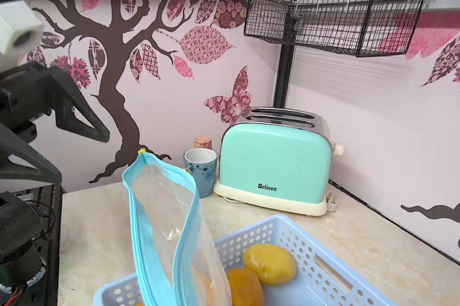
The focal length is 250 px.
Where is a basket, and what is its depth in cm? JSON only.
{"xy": [309, 22], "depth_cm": 69.9}
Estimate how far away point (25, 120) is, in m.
0.273
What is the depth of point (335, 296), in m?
0.387
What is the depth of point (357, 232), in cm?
55.4
